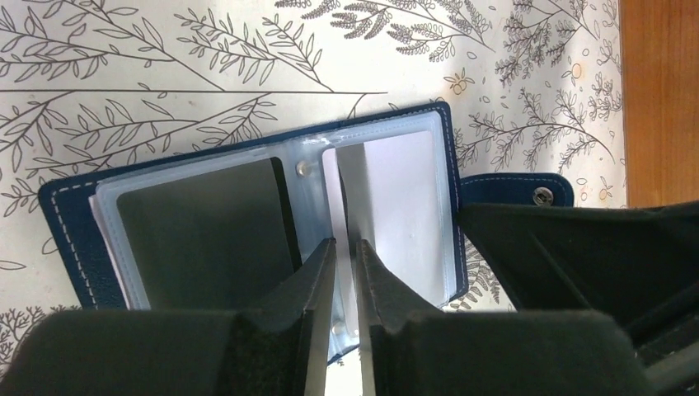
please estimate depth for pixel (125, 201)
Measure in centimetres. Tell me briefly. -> Estimated at 10.6 centimeters.
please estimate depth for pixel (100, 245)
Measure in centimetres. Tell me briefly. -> Estimated at 11.3 centimeters.
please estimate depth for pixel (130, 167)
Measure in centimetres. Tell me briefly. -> Estimated at 11.8 centimeters.
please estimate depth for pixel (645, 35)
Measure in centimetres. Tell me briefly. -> Estimated at 21.7 centimeters.
